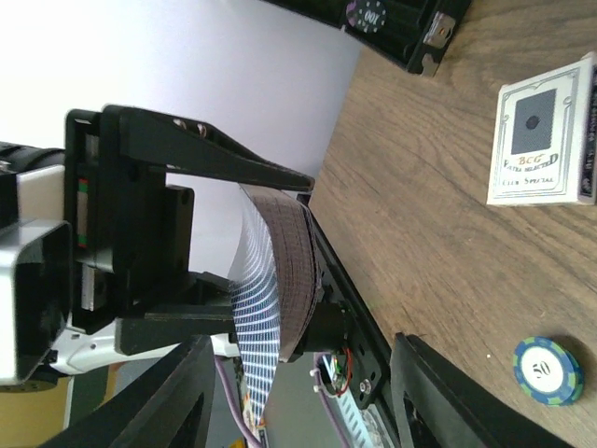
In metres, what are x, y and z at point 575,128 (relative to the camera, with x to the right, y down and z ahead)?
(0.173, -0.059, 0.223)

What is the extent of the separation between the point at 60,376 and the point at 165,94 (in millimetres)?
400

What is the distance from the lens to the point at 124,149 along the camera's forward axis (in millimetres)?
144

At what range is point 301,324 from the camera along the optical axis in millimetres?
129

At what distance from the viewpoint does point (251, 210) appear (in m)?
0.13

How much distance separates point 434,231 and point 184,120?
10.59 inches

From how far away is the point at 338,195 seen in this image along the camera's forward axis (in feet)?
1.81

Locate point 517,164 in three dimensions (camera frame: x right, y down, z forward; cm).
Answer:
(15.7, -4.2, 25.6)

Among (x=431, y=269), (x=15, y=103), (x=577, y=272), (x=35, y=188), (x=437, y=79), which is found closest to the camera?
(x=35, y=188)

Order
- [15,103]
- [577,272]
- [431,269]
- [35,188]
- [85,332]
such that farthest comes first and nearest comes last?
[15,103], [431,269], [577,272], [85,332], [35,188]

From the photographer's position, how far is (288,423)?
622 millimetres

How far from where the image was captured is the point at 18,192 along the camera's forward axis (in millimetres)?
120

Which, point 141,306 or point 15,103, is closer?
point 141,306

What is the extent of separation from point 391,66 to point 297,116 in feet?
0.67

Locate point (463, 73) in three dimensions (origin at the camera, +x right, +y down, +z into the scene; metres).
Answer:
(0.157, -0.142, 0.341)

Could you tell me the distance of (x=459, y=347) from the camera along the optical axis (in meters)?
0.31

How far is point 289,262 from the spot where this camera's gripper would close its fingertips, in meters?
0.03

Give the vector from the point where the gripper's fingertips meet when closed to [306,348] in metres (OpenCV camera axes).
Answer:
(0.010, 0.117, 0.346)

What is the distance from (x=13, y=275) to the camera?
9.7cm

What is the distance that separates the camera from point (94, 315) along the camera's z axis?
0.17 m

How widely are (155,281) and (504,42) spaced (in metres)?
0.33

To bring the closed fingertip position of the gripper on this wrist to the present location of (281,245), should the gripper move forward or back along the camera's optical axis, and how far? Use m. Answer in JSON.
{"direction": "forward", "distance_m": 0.024}

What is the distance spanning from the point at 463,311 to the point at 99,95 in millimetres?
549

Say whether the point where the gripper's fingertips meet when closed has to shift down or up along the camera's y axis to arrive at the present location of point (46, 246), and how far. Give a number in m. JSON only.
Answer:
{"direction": "up", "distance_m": 0.027}

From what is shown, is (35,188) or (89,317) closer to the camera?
(35,188)

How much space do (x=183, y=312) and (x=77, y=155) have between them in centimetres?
8.1
